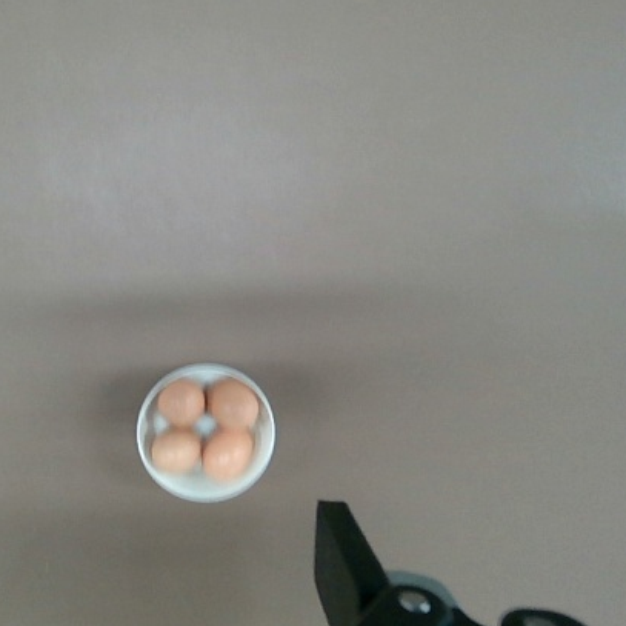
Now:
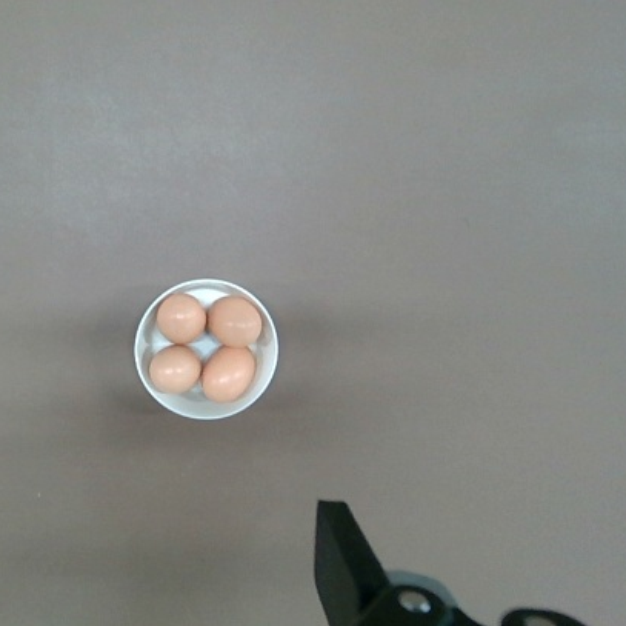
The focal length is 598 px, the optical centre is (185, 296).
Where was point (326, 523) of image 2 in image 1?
on the gripper
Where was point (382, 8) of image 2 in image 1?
[373, 99]
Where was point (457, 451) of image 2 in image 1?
[450, 520]
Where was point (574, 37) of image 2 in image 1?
[559, 125]
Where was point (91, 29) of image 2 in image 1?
[92, 122]
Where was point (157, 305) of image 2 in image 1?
[158, 392]
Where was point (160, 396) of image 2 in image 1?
[161, 477]
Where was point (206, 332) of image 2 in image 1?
[206, 414]
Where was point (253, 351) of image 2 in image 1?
[251, 432]
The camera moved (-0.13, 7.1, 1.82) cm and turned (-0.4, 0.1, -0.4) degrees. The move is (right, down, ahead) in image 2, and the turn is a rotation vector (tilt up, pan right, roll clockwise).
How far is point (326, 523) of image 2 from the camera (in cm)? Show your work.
Match in image 1: it moves with the camera, so can't triangulate
Depth by eye ≈ 13.6 cm
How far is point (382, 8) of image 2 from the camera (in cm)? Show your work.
Match in image 1: (373, 99)
Lens distortion: small
With the camera's turn undone = (373, 99) rotated by (0.4, -0.1, 0.4) degrees = (374, 96)
Shift in y = 96 - 8 = 88 px
Pixels from centre = 96 - 296 = -200 px
Depth = (focal length * move down - pixels from centre * move ahead) / shift = (598 * 7.1 - (-200) * 1.82) / 88 = (4245.8 - (-364)) / 88 = 4609.8 / 88 = 52.4 cm
